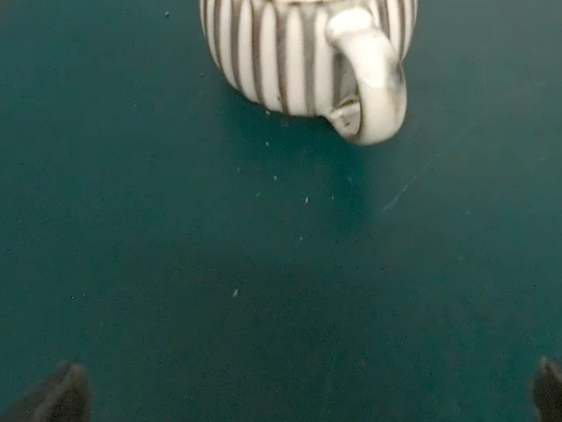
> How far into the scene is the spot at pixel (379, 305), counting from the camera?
180 mm
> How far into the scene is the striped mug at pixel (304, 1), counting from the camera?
156 mm
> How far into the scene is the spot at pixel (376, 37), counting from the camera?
153 mm
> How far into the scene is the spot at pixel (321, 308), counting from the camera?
181 mm
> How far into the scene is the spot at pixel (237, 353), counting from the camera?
177 mm
